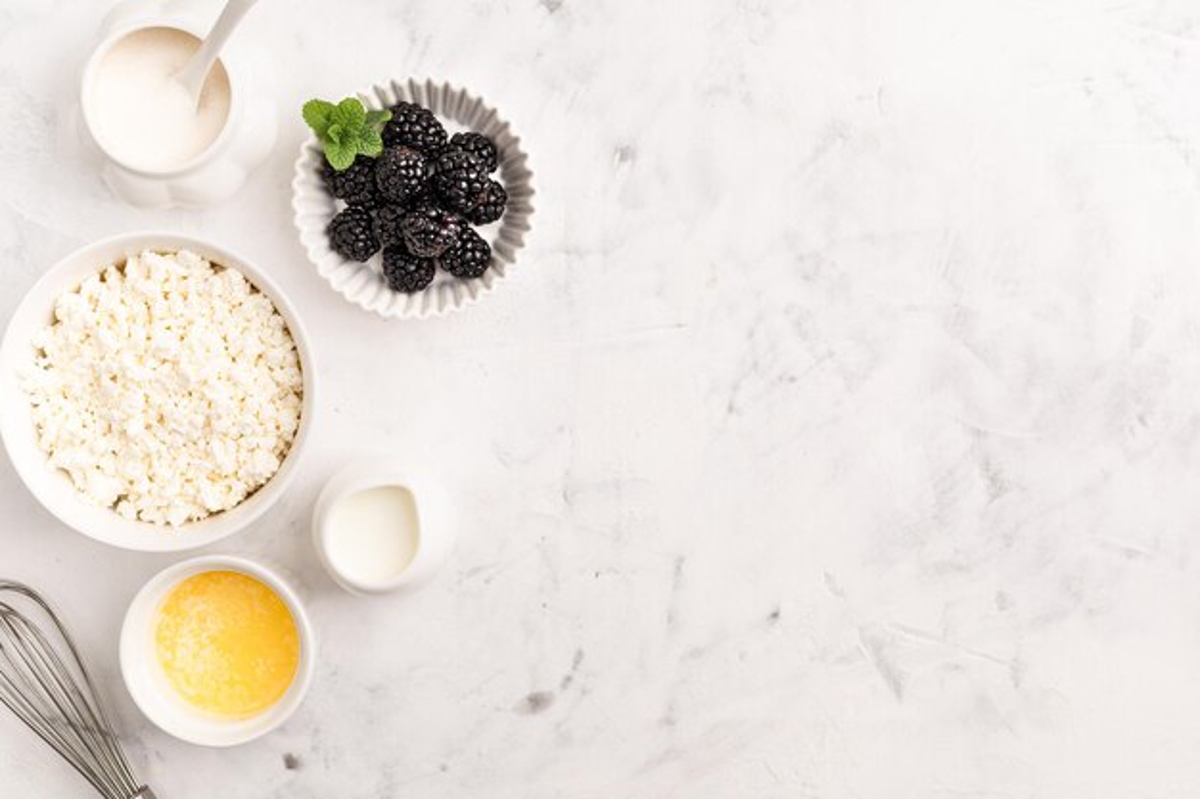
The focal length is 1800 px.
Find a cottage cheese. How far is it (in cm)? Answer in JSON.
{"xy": [165, 388], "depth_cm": 76.4}
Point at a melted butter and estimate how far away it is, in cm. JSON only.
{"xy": [227, 644], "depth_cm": 79.6}
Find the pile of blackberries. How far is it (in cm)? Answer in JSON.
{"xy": [418, 202], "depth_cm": 77.6}
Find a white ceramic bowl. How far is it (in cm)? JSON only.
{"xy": [370, 273], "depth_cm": 80.4}
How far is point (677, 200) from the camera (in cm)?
83.0
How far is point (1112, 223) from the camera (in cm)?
85.0
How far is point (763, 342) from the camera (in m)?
0.837
